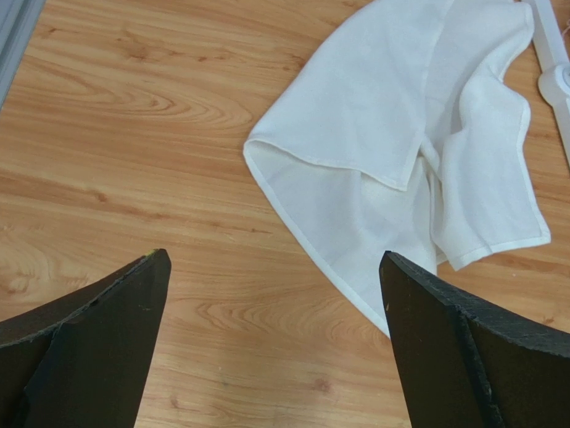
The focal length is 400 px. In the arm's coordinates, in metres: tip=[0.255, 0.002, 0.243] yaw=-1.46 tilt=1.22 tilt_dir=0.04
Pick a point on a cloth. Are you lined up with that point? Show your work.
Cloth: pixel (384, 144)
Spot straight below the gripper: (228, 314)
Error right in the picture ≈ 0.169 m
Error up in the picture ≈ 0.193 m
Picture right, in the arm's axes = (cos(yaw), sin(yaw)) = (cos(-1.46), sin(-1.46)) = (0.111, -0.994)
Picture up, in the arm's axes = (-sin(yaw), cos(yaw)) = (0.994, 0.111)
Move = error right * picture right + error up * picture up = 0.169 * (0.111, -0.994) + 0.193 * (0.994, 0.111) = (0.211, -0.147) m
Goal = tip + move = (0.255, 0.002) + (0.211, -0.147) = (0.466, -0.145) m
Distance to move = sqrt(0.211^2 + (-0.147)^2) = 0.257 m
Lined up (within 0.02 m)? 0.257 >= 0.02, so no
